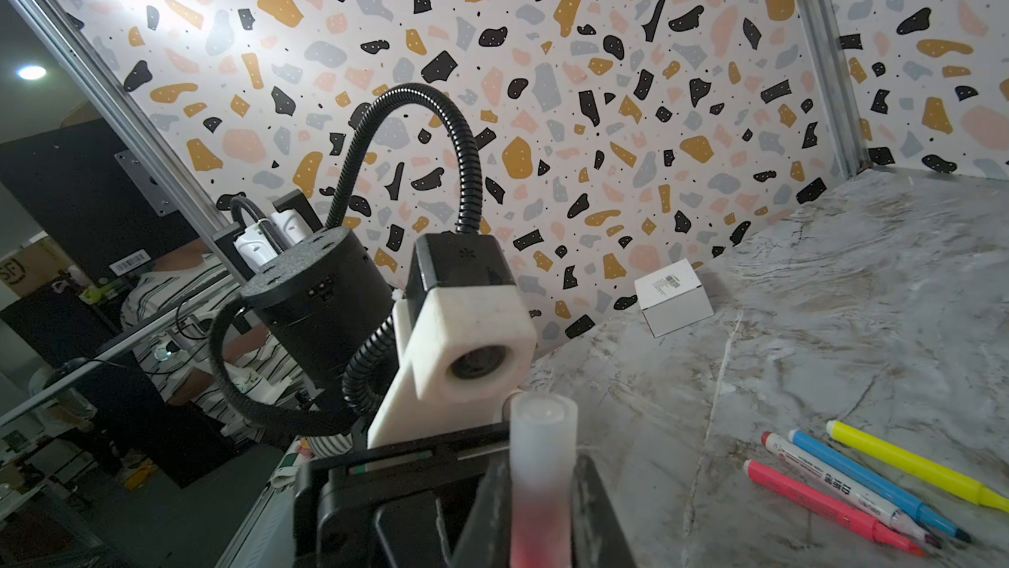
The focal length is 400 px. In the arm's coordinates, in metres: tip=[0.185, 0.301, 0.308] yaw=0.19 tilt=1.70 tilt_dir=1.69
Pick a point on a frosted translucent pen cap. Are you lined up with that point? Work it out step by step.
Frosted translucent pen cap: pixel (542, 450)
Where the gripper would land if it went straight down: (544, 478)
Gap right in the image ≈ 0.006 m
Gap up in the image ≈ -0.010 m, ignoring height (the point only appears above the landing spot because of the viewpoint)
Image right, in the arm's axes = (cos(yaw), sin(yaw)) = (cos(0.19), sin(0.19)) = (0.982, 0.189)
Image up, in the arm's axes = (-sin(yaw), cos(yaw)) = (-0.189, 0.982)
Move = gap right × image right + gap up × image up = 0.006 × (0.982, 0.189) + (-0.010) × (-0.189, 0.982) = (0.008, -0.009) m
Goal = tip + move = (0.185, 0.301) + (0.008, -0.009) = (0.193, 0.292) m
Distance to move = √(0.008² + (-0.009)²) = 0.012 m
Lined up (within 0.02 m)? 0.012 < 0.02, so yes
